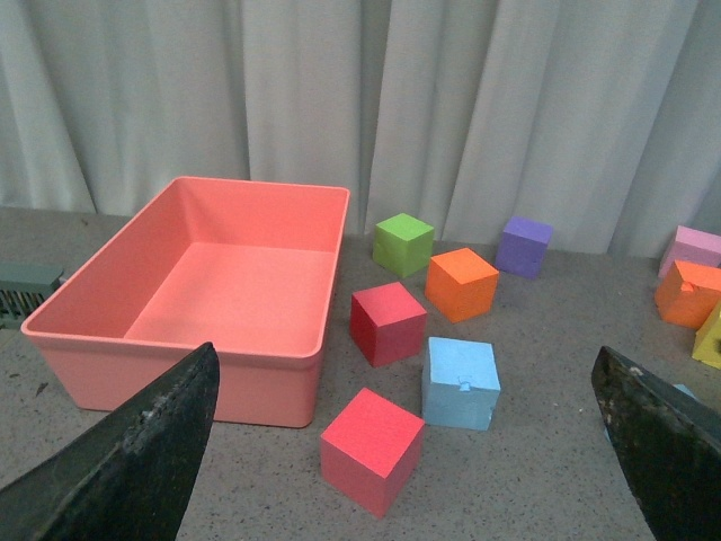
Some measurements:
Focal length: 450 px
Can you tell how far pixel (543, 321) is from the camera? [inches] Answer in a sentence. The camera is separated from pixel (543, 321) by 22.3 inches.
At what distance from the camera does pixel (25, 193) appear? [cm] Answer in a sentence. The z-distance from the camera to pixel (25, 193) is 74.9 centimeters.
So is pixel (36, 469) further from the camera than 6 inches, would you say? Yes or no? no
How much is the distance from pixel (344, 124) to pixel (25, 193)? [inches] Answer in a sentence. Pixel (344, 124) and pixel (25, 193) are 21.9 inches apart.
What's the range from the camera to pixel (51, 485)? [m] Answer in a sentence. Pixel (51, 485) is at a depth of 0.060 meters.
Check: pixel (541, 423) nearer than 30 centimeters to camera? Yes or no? no
